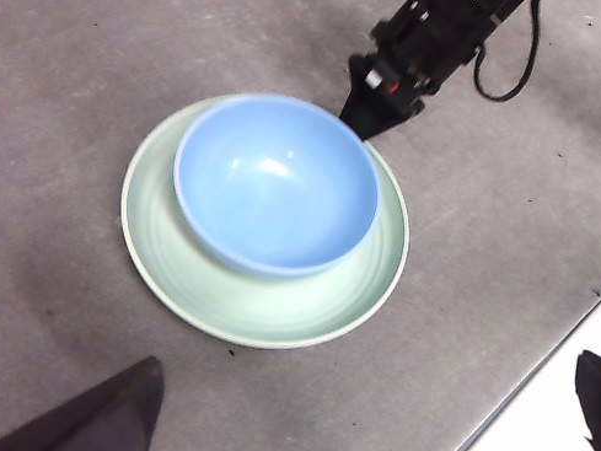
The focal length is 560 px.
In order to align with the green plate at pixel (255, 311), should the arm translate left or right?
left
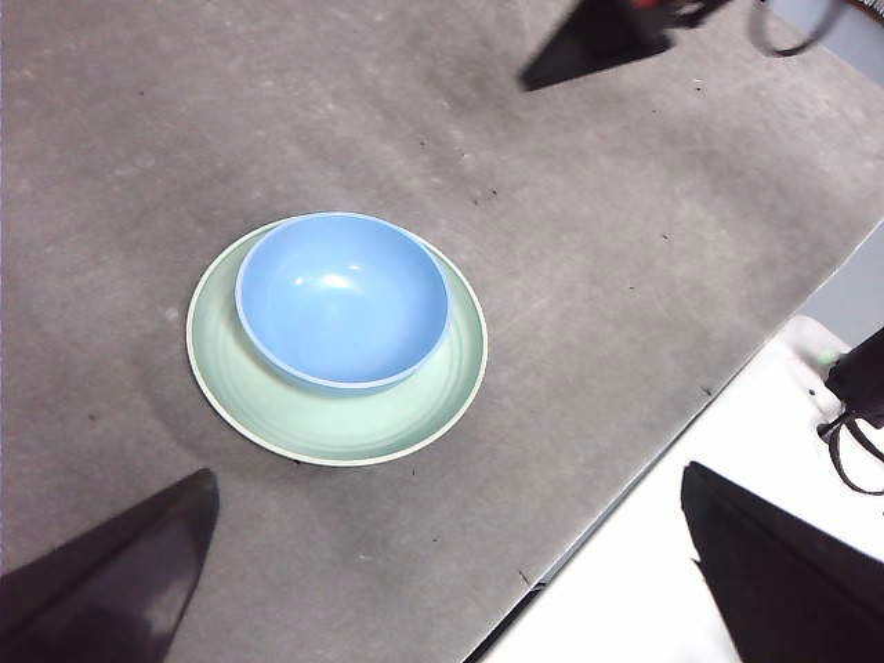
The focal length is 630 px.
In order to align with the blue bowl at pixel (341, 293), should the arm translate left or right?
left
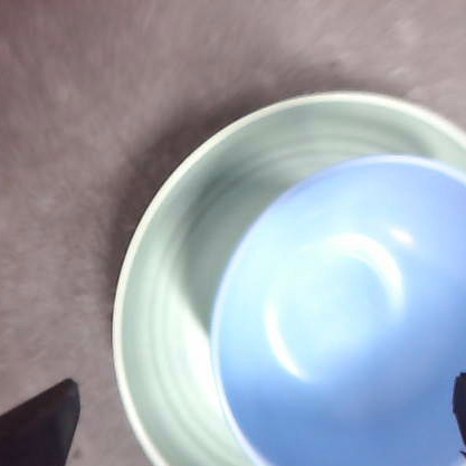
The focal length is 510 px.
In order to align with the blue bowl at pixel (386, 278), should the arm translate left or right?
right
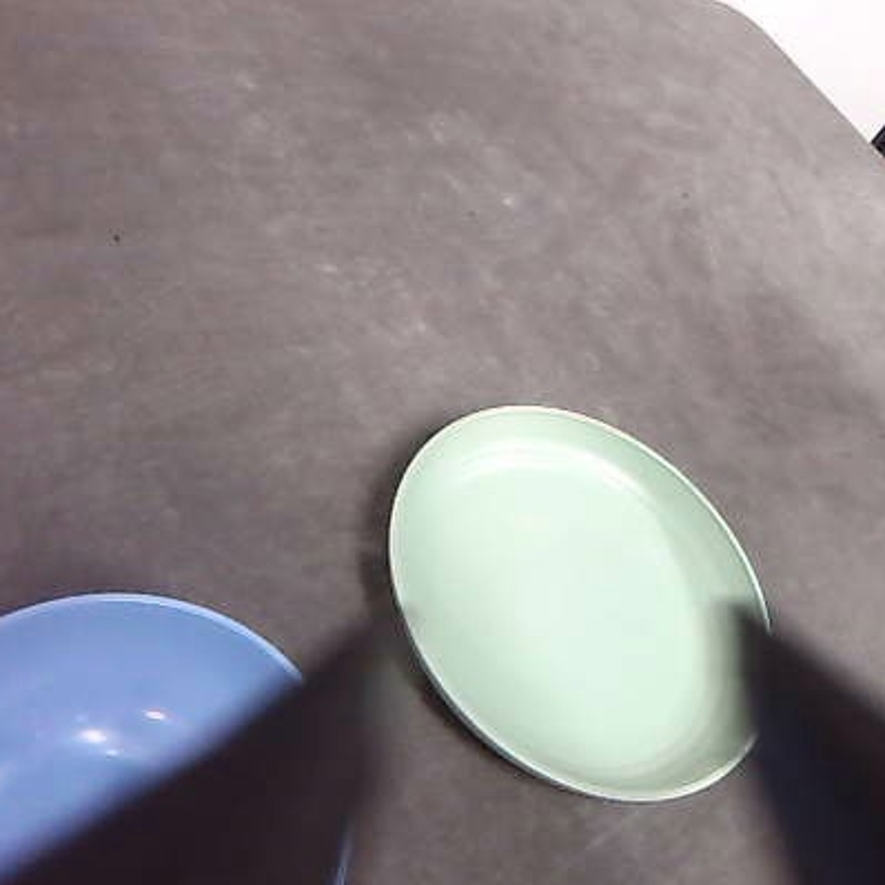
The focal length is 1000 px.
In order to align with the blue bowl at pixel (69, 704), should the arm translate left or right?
left
